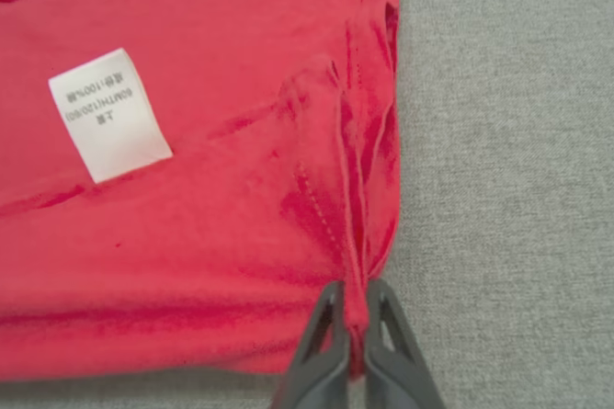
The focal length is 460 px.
Operator: With axes x right, y down, z forward, give the vector in millimeters that goes from the camera to the white care label.
Robot: (-73, -49, 138)
